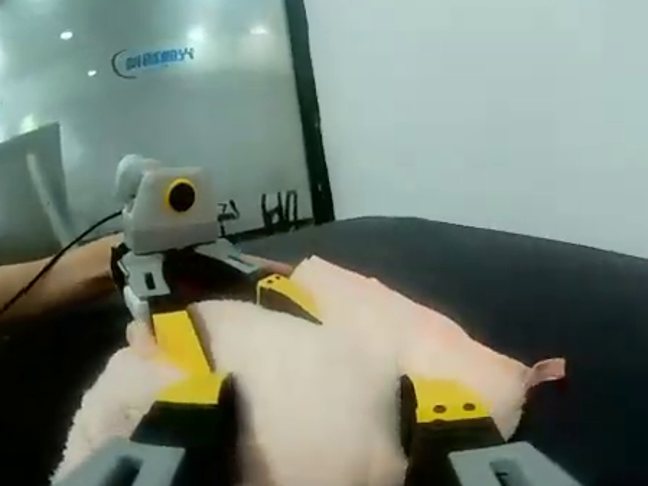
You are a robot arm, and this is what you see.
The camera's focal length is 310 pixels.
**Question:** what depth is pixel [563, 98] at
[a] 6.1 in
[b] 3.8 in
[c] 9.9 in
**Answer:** [c]

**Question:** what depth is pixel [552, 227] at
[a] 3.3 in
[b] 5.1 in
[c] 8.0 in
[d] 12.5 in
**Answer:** [d]

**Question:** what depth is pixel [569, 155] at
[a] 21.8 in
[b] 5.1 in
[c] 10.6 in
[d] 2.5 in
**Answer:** [c]

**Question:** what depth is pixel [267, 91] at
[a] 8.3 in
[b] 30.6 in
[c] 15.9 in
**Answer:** [b]

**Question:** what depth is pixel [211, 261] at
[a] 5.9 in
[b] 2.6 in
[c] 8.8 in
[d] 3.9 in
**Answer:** [c]

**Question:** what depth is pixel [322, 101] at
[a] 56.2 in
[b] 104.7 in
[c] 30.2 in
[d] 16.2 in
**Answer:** [c]

